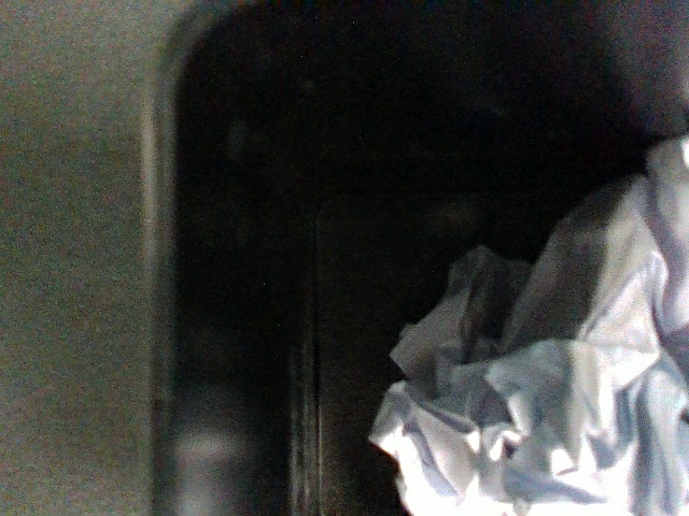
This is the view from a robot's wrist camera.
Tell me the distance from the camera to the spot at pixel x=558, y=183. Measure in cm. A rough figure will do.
I'd estimate 16 centimetres.
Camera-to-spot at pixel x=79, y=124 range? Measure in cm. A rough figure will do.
It's roughly 18 centimetres from the lens.
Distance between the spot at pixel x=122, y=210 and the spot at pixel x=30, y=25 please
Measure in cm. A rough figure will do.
It comes to 5 centimetres.
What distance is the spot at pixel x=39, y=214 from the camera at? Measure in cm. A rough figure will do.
Around 18 centimetres.
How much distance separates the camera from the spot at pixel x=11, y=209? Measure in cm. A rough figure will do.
About 18 centimetres from the camera.
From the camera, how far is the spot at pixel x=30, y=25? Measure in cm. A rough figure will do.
Somewhere near 18 centimetres.
